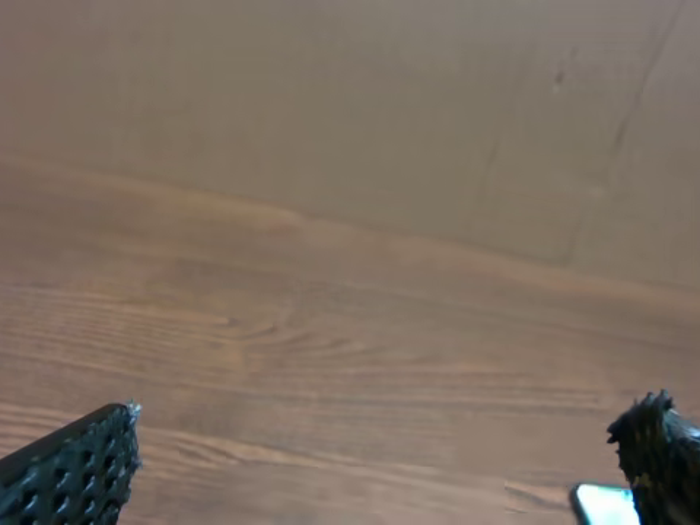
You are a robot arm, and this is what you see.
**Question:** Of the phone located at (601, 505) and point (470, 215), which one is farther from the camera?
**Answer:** point (470, 215)

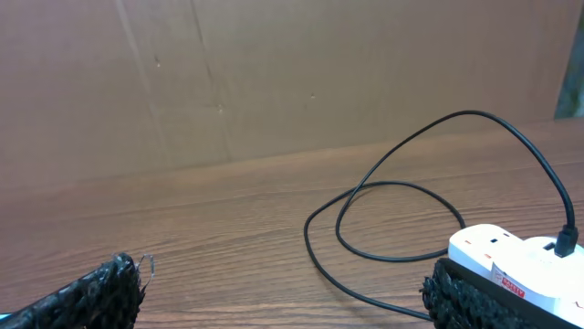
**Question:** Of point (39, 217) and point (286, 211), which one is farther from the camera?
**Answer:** point (39, 217)

